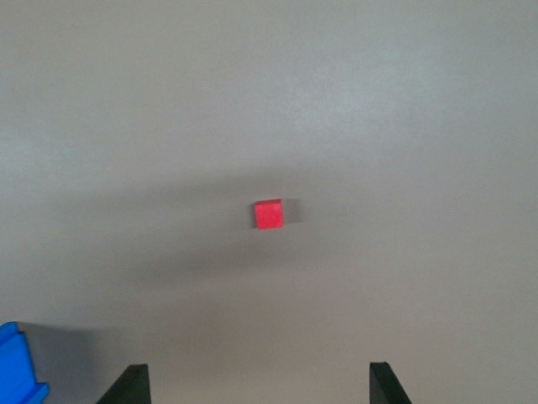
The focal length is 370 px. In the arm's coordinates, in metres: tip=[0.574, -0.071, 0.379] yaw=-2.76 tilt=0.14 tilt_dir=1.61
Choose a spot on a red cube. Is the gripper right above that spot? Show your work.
Red cube: pixel (268, 211)
Spot straight below the gripper: (287, 207)
Gap right in the picture ≈ -0.025 m
Gap up in the picture ≈ -0.001 m
Picture right, in the arm's axes = (cos(yaw), sin(yaw)) = (cos(-2.76), sin(-2.76)) = (-0.928, -0.372)
Picture up, in the arm's axes = (-sin(yaw), cos(yaw)) = (0.372, -0.928)
Move = gap right × picture right + gap up × picture up = -0.025 × (-0.928, -0.372) + (-0.001) × (0.372, -0.928) = (0.023, 0.010) m
Goal = tip + move = (0.574, -0.071) + (0.023, 0.010) = (0.597, -0.061) m
Distance to move = √(0.023² + 0.010²) = 0.025 m
Lined up (within 0.02 m)? 0.025 ≥ 0.02, so no
